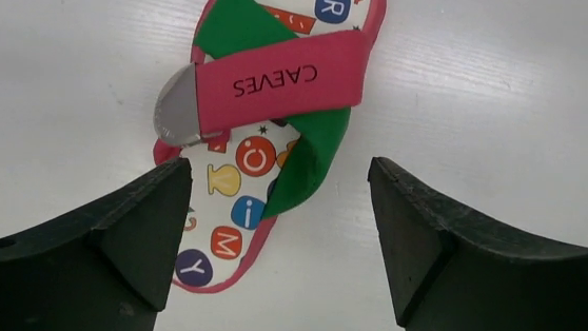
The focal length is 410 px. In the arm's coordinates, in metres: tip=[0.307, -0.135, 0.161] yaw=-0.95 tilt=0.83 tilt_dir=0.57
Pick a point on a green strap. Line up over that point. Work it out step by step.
Green strap: pixel (237, 24)
Going straight down, the gripper lands at: (277, 133)
Gap right in the picture ≈ -0.023 m
Gap up in the picture ≈ 0.067 m
Picture right, in the arm's axes = (cos(yaw), sin(yaw)) = (cos(-0.95), sin(-0.95)) = (0.582, -0.813)
Picture up, in the arm's axes = (-sin(yaw), cos(yaw)) = (0.813, 0.582)
Move = gap right × picture right + gap up × picture up = -0.023 × (0.582, -0.813) + 0.067 × (0.813, 0.582) = (0.041, 0.058) m
Goal = tip + move = (0.307, -0.135) + (0.041, 0.058) = (0.348, -0.077) m
Length of the move = √(0.041² + 0.058²) = 0.071 m
Lined up before moving (within 0.02 m)? 0.071 ≥ 0.02, so no
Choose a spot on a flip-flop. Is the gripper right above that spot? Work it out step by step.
Flip-flop: pixel (256, 113)
Going straight down, the gripper lands at: (277, 133)
Gap right in the picture ≈ -0.012 m
Gap up in the picture ≈ 0.015 m
Picture right, in the arm's axes = (cos(yaw), sin(yaw)) = (cos(-0.95), sin(-0.95)) = (0.582, -0.813)
Picture up, in the arm's axes = (-sin(yaw), cos(yaw)) = (0.813, 0.582)
Move = gap right × picture right + gap up × picture up = -0.012 × (0.582, -0.813) + 0.015 × (0.813, 0.582) = (0.005, 0.018) m
Goal = tip + move = (0.307, -0.135) + (0.005, 0.018) = (0.312, -0.117) m
Length of the move = √(0.005² + 0.018²) = 0.019 m
Lined up (within 0.02 m)? 0.019 < 0.02, so yes
